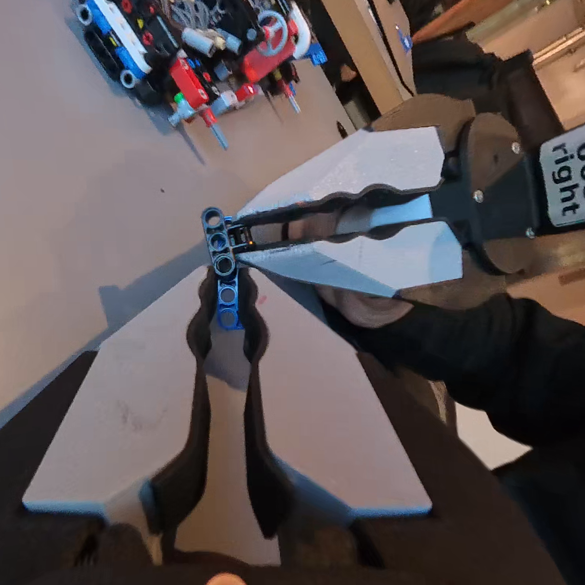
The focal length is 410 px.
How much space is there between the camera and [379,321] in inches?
10.70

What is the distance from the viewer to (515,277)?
17.276ft

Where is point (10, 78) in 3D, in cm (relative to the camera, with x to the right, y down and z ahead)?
(-10.8, -8.1, 14.6)

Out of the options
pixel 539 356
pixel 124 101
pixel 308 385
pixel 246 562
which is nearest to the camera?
pixel 308 385

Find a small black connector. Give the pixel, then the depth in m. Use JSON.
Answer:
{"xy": [239, 234], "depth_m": 0.138}

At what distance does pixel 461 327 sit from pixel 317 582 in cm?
34.0

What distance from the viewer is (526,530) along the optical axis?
66 millimetres

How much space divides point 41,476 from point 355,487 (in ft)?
0.169

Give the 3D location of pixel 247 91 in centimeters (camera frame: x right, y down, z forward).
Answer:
(-3.3, -13.2, 27.8)

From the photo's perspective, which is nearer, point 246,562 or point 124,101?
point 246,562

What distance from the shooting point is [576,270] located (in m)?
5.419

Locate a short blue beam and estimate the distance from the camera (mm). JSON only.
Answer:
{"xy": [229, 303], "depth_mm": 136}

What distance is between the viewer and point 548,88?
551.9 cm

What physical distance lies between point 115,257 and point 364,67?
52.2 cm

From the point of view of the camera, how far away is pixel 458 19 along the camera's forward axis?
136.98 inches

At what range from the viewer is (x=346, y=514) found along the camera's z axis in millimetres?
64

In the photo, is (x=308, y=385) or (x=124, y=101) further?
(x=124, y=101)

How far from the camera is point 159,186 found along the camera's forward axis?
0.198 metres

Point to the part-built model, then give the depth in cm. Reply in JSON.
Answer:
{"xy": [190, 29], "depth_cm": 20.9}

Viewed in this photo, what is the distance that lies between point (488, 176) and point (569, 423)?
27.5 cm
